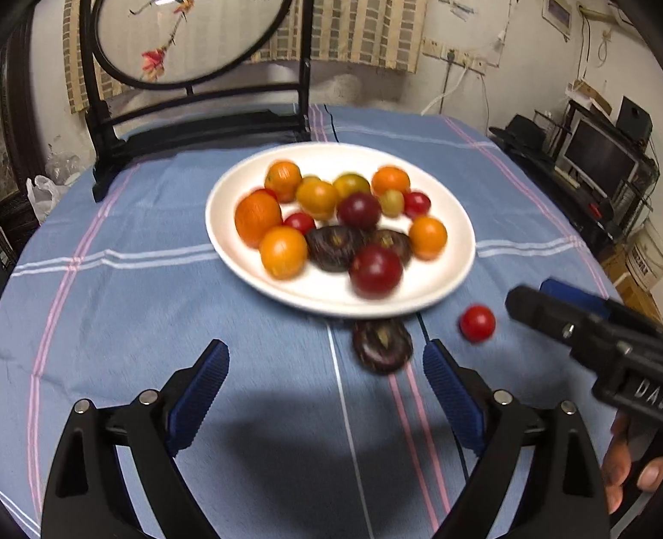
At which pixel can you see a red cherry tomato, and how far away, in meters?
(477,322), 0.176 meters

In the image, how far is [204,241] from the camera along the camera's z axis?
0.770ft

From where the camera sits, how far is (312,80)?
84.9 cm

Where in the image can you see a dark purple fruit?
(381, 344)

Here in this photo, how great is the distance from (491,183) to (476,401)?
421 mm

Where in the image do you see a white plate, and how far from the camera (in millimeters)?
[239,247], 211 millimeters

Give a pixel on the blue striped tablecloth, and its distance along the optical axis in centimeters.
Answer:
[136,290], 18.9 centimeters

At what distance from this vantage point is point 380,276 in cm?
17.6

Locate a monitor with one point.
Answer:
(595, 157)

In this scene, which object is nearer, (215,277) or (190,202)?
(215,277)

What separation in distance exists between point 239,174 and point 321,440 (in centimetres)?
26.0

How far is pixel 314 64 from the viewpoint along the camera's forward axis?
79.6cm

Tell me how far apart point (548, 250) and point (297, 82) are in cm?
42.4

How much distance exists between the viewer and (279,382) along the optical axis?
0.519ft

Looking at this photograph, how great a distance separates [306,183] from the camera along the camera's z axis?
0.241 m

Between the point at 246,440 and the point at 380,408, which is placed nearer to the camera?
the point at 246,440

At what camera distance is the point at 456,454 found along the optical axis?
12.9cm

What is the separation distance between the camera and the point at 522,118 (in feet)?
2.635

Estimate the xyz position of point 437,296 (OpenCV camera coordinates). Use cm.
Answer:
(7.3, 1.8, 17.2)

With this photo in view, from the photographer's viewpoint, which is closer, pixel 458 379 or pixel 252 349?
pixel 458 379

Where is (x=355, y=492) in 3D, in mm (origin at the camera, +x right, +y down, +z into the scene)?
(15, 131, 114)

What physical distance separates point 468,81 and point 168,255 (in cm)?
132.4

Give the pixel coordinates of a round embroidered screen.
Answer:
(192, 37)
